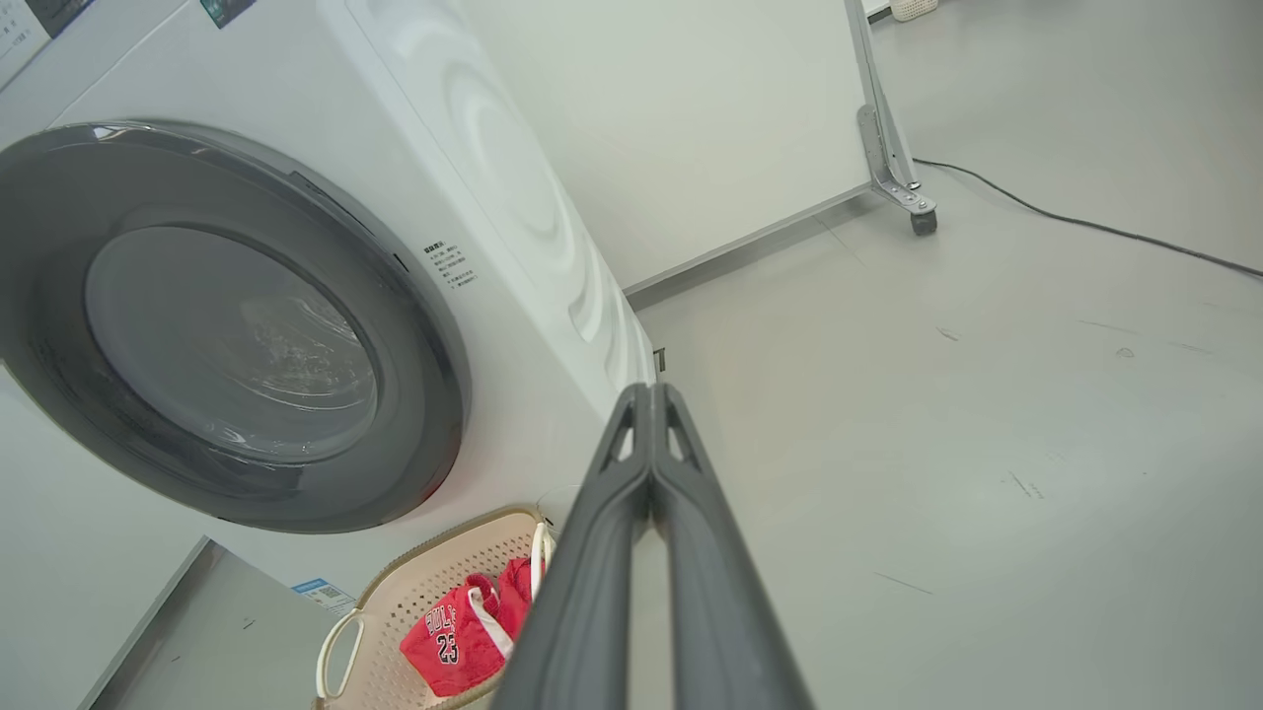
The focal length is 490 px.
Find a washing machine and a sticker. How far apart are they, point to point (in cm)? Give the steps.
Washing machine: at (322, 333), depth ~ 49.0 cm
Sticker: at (445, 254), depth ~ 41.4 cm
Difference across the image ~ 16.5 cm
Depth difference = 49.0 - 41.4 = 7.6 cm
Total distance = sqrt(difference across the image**2 + depth difference**2) = sqrt(16.5**2 + 7.6**2) = 18.2 cm
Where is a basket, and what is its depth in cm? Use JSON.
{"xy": [476, 548], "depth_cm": 61.3}
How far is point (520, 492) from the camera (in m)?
0.581
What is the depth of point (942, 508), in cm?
47.8
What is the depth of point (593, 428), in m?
0.527
